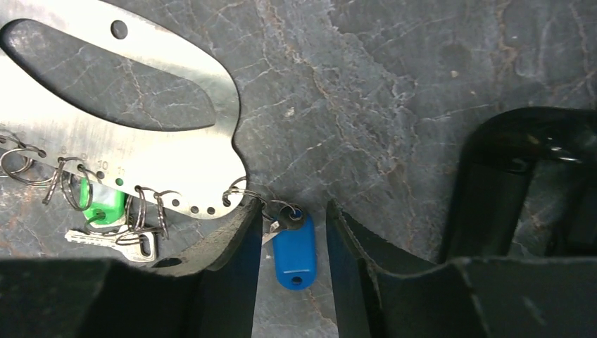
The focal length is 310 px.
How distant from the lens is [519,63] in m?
0.13

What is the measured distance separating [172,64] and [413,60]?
0.350ft

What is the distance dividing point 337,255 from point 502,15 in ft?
0.39

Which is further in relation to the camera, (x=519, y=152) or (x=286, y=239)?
(x=286, y=239)

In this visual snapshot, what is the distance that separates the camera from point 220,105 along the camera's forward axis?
0.462ft

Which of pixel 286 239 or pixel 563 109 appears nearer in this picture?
pixel 563 109

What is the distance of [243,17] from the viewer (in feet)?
0.42

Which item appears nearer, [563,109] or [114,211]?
[563,109]

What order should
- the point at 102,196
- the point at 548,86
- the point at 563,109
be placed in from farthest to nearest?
the point at 102,196, the point at 548,86, the point at 563,109

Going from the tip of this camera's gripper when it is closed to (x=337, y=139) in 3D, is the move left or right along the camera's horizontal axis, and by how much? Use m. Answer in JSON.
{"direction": "right", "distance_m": 0.021}

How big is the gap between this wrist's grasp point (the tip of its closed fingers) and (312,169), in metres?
0.02

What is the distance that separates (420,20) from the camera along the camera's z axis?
0.12 m

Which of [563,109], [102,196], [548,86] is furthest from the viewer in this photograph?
[102,196]

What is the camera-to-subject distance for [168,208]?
0.16m

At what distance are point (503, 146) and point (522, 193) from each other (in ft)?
0.07

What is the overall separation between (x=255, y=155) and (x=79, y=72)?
0.09 meters

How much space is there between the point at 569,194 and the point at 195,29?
0.19 m

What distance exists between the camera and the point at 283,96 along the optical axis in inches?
5.48

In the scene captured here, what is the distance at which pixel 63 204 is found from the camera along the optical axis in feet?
0.55

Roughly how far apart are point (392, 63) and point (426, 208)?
7.3 cm

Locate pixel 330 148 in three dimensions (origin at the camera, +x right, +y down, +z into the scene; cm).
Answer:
(1.6, -1.0, 14.6)

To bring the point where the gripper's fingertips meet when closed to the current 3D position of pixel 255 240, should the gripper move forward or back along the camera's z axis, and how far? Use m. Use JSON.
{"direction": "back", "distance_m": 0.032}

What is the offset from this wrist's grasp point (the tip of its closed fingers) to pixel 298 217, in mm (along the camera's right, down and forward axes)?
(3, 8, 6)

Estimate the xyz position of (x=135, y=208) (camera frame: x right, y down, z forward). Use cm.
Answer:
(-8.8, 2.1, 16.5)

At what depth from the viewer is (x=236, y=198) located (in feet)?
0.51

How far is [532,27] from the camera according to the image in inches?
4.87

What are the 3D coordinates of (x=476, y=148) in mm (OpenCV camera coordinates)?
(76, -9, 128)
